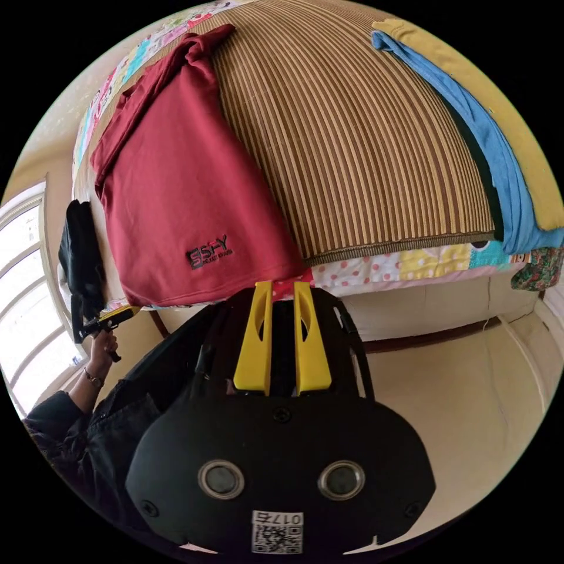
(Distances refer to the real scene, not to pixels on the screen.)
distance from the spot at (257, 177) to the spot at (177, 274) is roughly 7.2 inches
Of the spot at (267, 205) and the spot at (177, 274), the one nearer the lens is the spot at (267, 205).
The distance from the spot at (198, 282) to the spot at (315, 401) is 8.8 inches.
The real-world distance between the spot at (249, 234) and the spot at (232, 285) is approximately 2.9 inches.
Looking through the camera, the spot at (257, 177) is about 5.8 inches away.
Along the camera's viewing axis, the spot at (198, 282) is 8.7 inches out.
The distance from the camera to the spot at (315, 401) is 1.9 inches.
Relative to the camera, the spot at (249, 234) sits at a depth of 6.7 inches.
